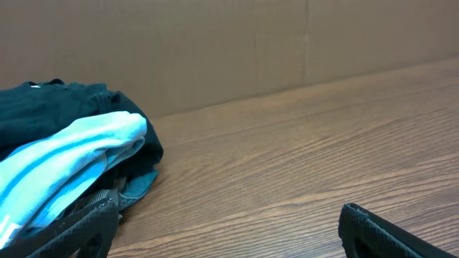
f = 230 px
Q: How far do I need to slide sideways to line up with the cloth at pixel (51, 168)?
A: left by 180 millimeters
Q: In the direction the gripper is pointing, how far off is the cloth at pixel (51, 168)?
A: approx. 121 millimeters
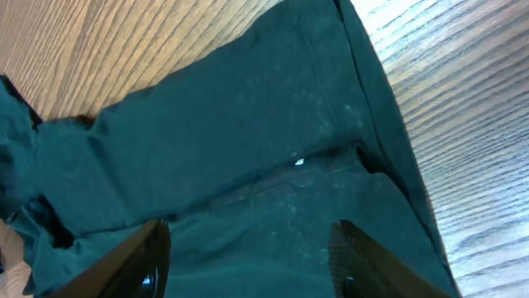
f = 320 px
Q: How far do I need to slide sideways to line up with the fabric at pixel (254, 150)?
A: right by 4 millimeters
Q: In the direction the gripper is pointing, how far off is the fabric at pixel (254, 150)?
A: approx. 127 millimeters
